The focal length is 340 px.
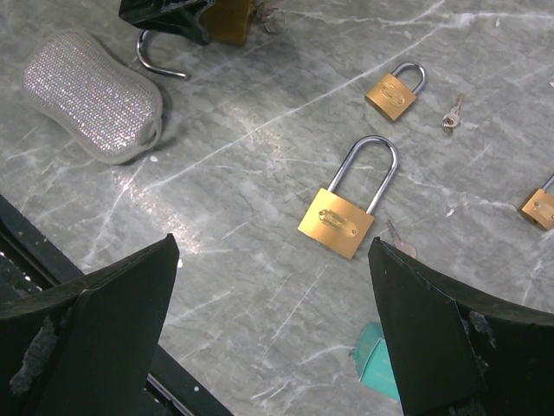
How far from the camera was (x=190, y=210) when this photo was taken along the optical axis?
33.5cm

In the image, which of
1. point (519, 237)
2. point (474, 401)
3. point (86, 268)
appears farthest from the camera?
point (86, 268)

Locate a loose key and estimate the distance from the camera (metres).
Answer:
(450, 114), 0.317 metres

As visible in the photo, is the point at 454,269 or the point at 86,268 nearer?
the point at 454,269

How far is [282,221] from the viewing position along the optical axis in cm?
32.7

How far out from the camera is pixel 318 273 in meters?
0.32

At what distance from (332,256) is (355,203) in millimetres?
55

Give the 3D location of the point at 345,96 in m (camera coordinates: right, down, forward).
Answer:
(0.060, -0.106, 0.329)

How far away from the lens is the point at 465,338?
70 millimetres

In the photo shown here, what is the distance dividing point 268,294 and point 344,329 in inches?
3.06

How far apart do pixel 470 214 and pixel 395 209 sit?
6.9 cm

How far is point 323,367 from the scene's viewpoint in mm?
317

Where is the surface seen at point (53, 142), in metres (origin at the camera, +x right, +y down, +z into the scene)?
(-0.239, -0.066, 0.349)

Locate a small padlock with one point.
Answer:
[389, 94]

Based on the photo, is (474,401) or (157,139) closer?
(474,401)

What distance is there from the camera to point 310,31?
33.5 centimetres

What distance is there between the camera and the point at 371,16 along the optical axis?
0.33m

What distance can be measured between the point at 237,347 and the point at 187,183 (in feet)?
0.54

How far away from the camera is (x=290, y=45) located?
0.34 m
